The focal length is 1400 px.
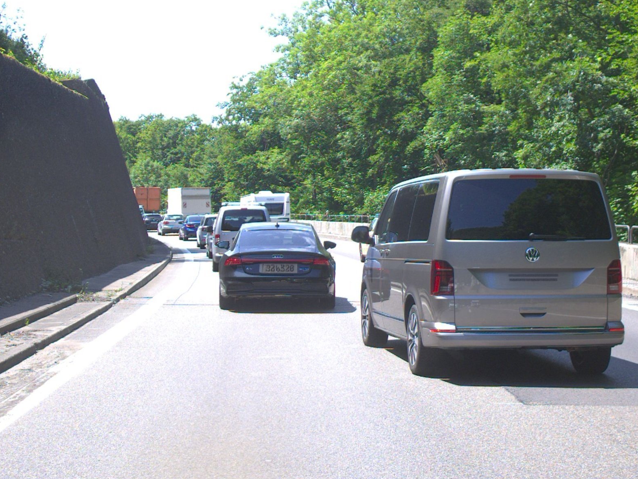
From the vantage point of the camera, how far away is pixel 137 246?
40337 millimetres

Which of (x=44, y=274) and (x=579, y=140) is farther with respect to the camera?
(x=579, y=140)

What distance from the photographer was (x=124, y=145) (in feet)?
160

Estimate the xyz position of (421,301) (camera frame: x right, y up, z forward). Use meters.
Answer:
(0.93, -0.56, 12.66)

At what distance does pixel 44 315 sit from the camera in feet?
61.4

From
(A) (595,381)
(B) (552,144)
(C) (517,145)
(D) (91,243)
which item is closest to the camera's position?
(A) (595,381)

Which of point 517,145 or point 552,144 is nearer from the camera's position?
point 552,144

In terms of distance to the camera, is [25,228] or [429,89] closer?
[25,228]

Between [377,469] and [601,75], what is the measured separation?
39.7 meters

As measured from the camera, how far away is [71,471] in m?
8.25

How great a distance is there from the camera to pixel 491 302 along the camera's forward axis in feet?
39.2

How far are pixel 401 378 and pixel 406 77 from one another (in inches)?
2580

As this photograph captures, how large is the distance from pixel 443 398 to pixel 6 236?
35.8 ft

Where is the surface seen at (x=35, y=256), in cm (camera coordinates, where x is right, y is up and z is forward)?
(-461, -27, 2260)

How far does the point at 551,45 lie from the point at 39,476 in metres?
44.7

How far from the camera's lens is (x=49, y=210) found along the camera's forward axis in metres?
25.4

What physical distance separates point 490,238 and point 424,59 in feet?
213

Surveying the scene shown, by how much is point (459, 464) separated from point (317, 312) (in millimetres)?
13051

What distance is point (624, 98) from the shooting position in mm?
49341

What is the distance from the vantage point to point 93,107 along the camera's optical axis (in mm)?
39550

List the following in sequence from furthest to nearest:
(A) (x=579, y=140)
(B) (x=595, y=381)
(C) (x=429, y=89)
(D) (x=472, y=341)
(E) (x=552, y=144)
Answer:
(C) (x=429, y=89) > (A) (x=579, y=140) > (E) (x=552, y=144) > (B) (x=595, y=381) > (D) (x=472, y=341)

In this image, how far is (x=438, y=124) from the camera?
77.6 metres

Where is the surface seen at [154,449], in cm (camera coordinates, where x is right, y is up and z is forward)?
(-107, -136, 907)
